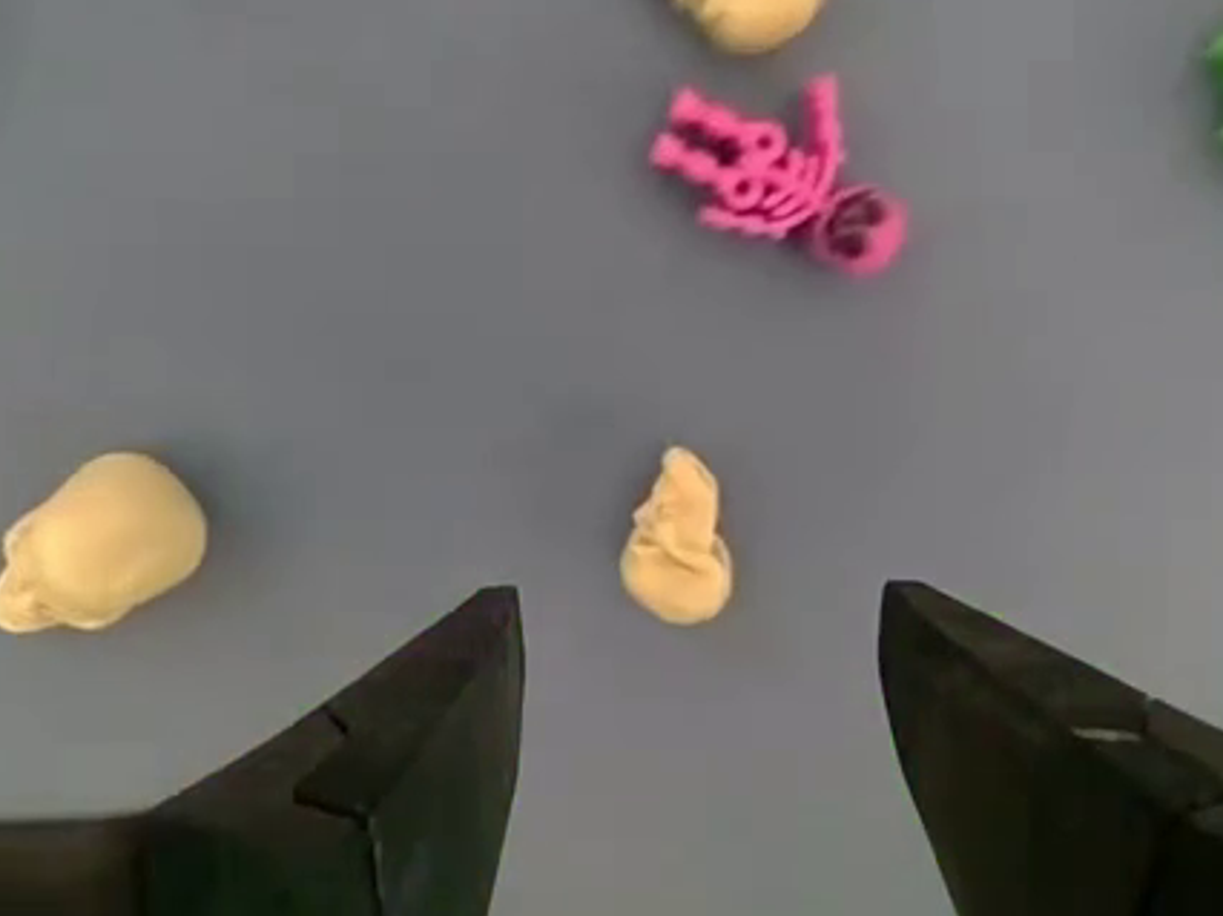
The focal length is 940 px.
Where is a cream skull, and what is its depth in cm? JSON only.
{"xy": [107, 544], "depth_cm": 12.1}
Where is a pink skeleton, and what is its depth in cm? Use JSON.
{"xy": [776, 196], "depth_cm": 12.0}
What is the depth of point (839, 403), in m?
0.14
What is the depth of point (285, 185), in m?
0.12
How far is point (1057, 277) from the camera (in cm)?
13.4
